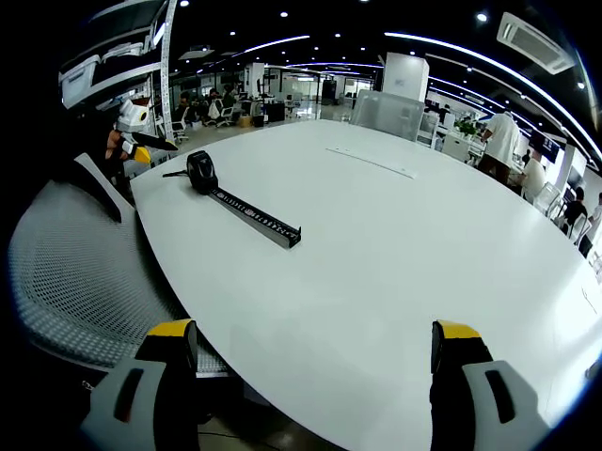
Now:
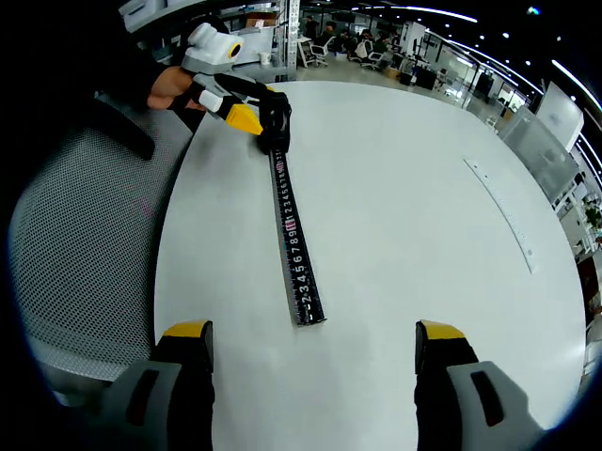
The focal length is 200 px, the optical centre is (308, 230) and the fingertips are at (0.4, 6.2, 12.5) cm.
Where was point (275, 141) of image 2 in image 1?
[208, 183]
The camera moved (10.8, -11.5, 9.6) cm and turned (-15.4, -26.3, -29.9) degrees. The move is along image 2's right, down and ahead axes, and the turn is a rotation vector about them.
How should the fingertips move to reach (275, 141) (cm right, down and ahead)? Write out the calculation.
In image 1: (208, 183)
Lens distortion: too large to triangulate
Depth ≈ 26.4 cm
Right of the camera ≈ -4.8 cm
Down from the camera ≈ -12.9 cm
From the fingertips = (right, down, depth) - fingertips = (-4.8, -12.9, 26.4) - (0.4, 6.2, 12.5) = (-5.2, -19.1, 13.9) cm
Between the fingers? no
